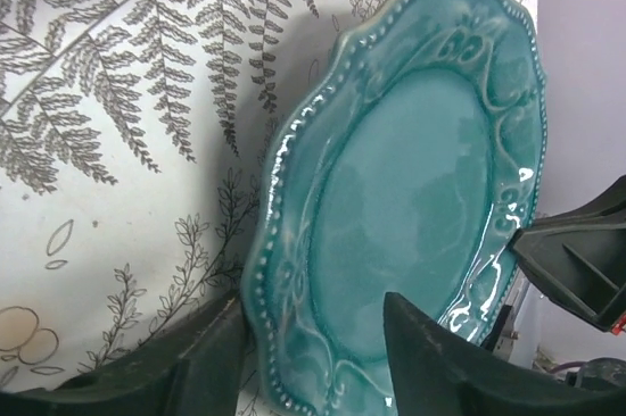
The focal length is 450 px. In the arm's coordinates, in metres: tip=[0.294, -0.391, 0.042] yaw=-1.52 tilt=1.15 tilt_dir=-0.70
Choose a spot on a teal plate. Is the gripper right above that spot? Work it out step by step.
Teal plate: pixel (402, 171)
Going straight down, the gripper lands at: (298, 297)
Offset right in the image ≈ 0.068 m
Offset up in the image ≈ 0.045 m
Image right, in the arm's axes = (cos(yaw), sin(yaw)) = (cos(-1.52), sin(-1.52)) = (0.051, -0.999)
Image up, in the arm's axes = (-sin(yaw), cos(yaw)) = (0.999, 0.051)
Move = offset right × image right + offset up × image up = 0.068 × (0.051, -0.999) + 0.045 × (0.999, 0.051) = (0.048, -0.066) m
New position = tip + move = (0.294, -0.391) + (0.048, -0.066) = (0.342, -0.457) m
Distance to move = √(0.048² + (-0.066)²) = 0.082 m
Lined up (within 0.02 m)? 0.082 ≥ 0.02, so no
